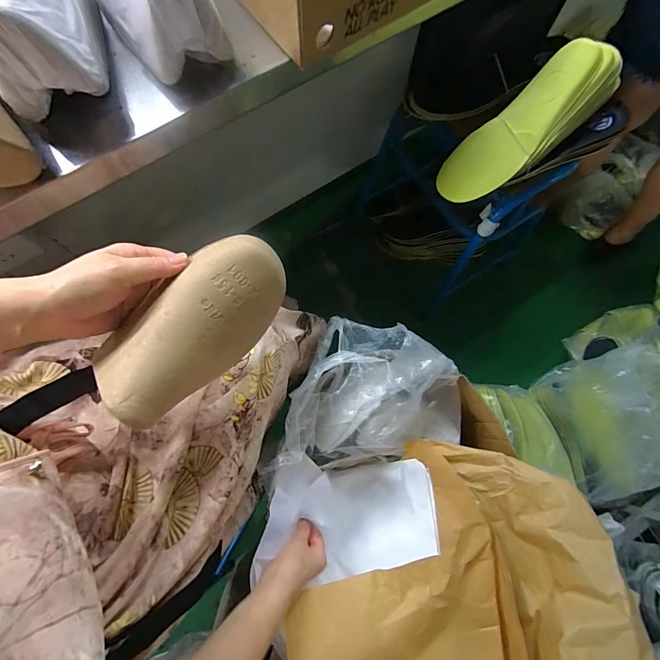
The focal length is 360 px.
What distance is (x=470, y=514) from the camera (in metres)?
0.511

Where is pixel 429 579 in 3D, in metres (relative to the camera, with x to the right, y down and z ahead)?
(0.125, 0.315, 0.458)

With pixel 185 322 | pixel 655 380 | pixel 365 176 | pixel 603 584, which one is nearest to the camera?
pixel 185 322

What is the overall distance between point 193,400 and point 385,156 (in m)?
0.903

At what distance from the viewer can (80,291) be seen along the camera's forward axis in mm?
278

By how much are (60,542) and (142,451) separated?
18.2 cm

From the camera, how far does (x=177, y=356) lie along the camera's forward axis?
30.8 centimetres

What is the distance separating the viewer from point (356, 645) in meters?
0.441

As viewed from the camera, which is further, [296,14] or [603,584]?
[603,584]

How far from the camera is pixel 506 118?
602mm

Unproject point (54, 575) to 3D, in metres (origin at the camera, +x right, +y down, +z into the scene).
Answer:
(-0.161, 0.144, 0.212)

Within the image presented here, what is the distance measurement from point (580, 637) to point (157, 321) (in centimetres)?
61.2

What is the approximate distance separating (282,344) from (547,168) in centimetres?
55.8

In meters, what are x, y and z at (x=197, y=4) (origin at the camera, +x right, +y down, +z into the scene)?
(-0.125, -0.308, 0.342)

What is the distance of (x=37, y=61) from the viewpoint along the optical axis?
31.3cm

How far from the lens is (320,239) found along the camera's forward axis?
114.5 centimetres

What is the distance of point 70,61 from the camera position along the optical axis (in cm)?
32.8

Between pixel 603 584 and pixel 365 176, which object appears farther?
pixel 365 176

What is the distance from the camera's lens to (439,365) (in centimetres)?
57.2

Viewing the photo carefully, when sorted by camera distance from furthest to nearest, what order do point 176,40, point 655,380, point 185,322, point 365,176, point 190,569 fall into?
point 365,176
point 655,380
point 190,569
point 176,40
point 185,322

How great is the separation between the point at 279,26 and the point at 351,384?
18.94 inches

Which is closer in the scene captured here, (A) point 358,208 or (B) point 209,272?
(B) point 209,272

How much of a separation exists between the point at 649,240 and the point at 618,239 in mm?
71
